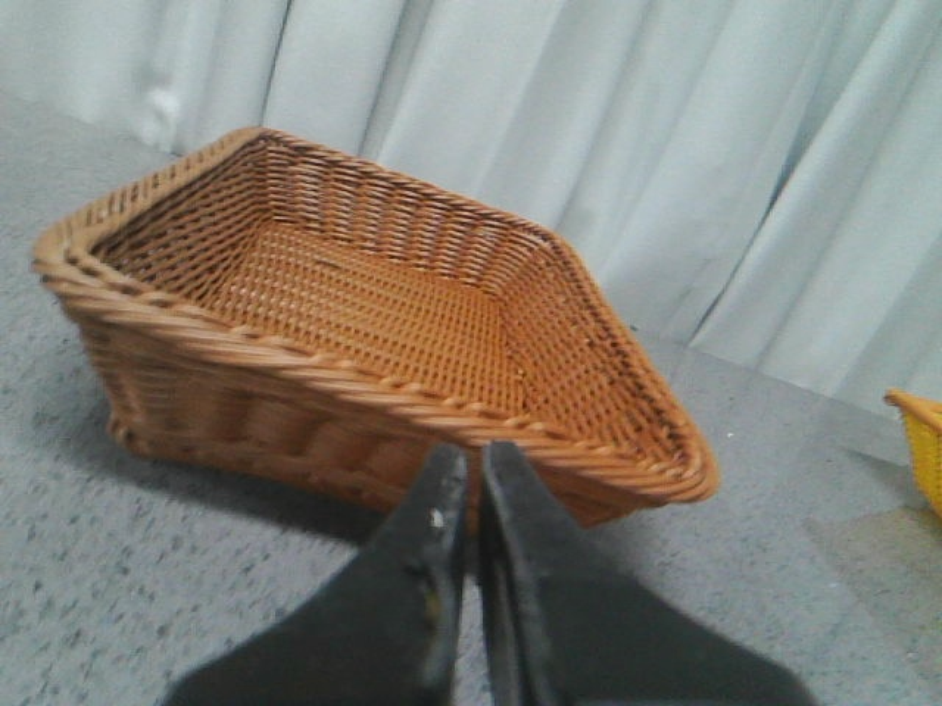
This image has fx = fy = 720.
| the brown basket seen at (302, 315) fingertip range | 10.6 inches |
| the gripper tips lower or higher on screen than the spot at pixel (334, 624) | higher |
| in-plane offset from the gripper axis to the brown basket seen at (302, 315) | left by 3.2 inches and down by 2.1 inches |
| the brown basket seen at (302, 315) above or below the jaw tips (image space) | above |
